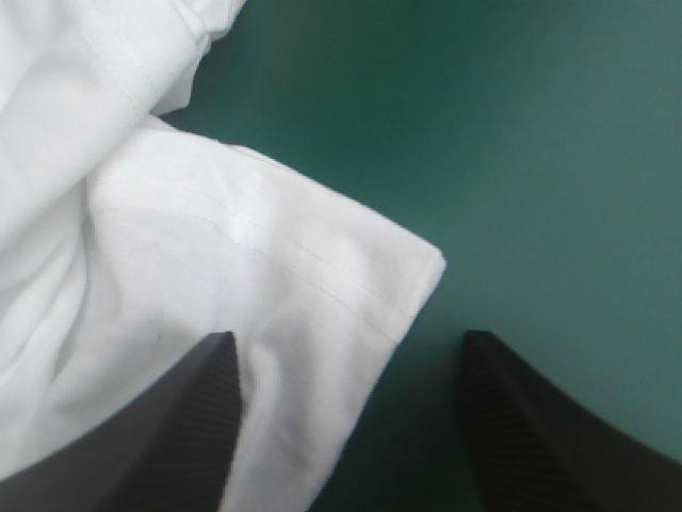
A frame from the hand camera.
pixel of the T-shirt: (268, 277)
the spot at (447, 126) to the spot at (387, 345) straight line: 6 cm
